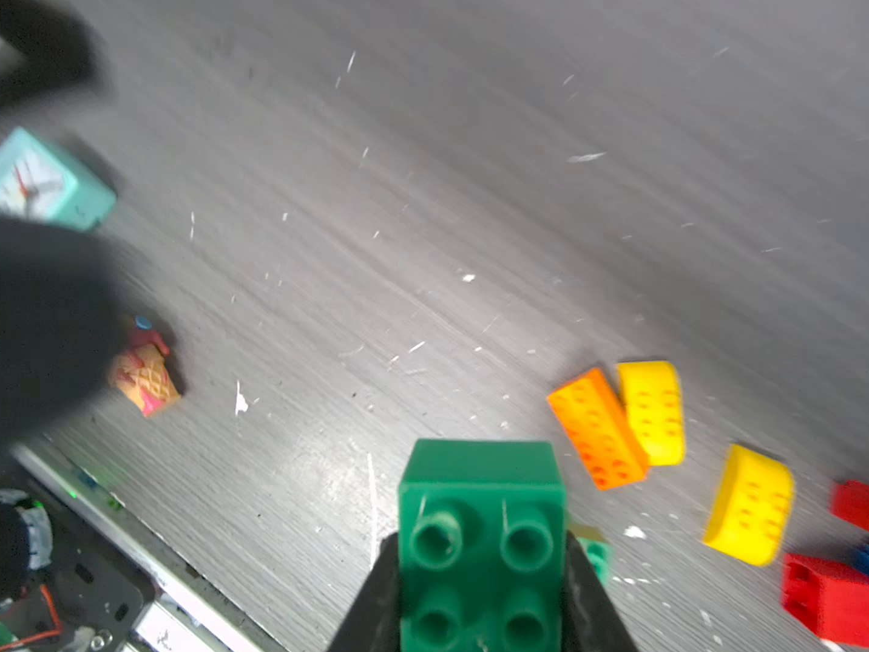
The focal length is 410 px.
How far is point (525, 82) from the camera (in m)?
0.300
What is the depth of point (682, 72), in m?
0.297
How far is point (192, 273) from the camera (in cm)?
29.6
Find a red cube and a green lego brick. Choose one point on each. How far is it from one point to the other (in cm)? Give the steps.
Red cube: pixel (843, 604), depth ≈ 23.0 cm
Green lego brick: pixel (483, 493), depth ≈ 7.5 cm
Gap in the image plane ≈ 23.6 cm
Depth gap = 23.0 - 7.5 = 15.5 cm
Straight-line distance = sqrt(gap in the image plane^2 + depth gap^2) = sqrt(23.6^2 + 15.5^2) = 28.2 cm
